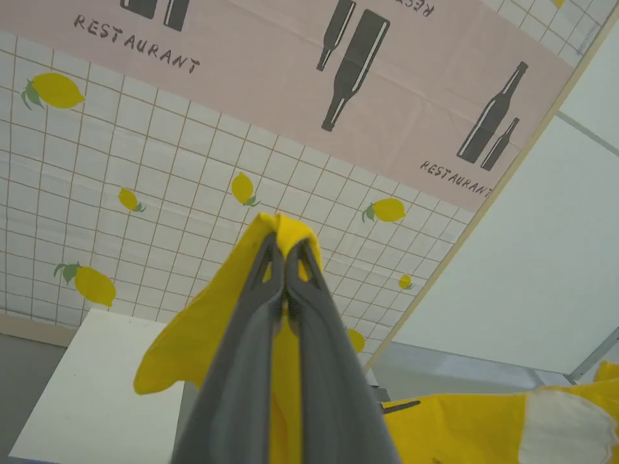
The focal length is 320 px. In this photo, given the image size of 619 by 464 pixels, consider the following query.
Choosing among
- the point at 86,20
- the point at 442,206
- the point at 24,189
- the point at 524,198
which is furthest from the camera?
the point at 524,198

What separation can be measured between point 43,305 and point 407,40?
82.2cm

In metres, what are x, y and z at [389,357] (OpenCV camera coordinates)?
(0.270, 0.429, 1.121)

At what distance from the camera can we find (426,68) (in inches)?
20.36

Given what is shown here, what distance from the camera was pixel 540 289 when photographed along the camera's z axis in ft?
3.73

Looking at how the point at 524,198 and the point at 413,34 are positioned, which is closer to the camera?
the point at 413,34

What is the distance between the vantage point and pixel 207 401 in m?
0.06

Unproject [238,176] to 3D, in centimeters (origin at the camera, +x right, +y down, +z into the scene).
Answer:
(-12.4, -9.7, 53.3)

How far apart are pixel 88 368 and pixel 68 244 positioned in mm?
225

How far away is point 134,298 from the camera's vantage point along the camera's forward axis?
61.0 centimetres

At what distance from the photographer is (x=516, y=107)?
58.7 centimetres

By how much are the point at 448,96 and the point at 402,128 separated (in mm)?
91

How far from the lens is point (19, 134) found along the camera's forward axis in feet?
1.38

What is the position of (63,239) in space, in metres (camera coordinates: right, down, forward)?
(-0.443, 0.014, 0.517)

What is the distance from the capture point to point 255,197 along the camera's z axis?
0.56 meters

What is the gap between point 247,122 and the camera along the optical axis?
49.3 cm

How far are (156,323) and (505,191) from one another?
0.94 metres

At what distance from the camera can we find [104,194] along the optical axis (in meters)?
0.49

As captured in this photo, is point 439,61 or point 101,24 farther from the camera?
point 439,61

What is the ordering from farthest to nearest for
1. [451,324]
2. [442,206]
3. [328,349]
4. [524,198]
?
[451,324]
[524,198]
[442,206]
[328,349]

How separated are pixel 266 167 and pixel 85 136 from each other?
29.1 centimetres

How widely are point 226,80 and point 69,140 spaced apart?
0.26 m

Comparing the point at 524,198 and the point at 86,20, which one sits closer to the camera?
the point at 86,20
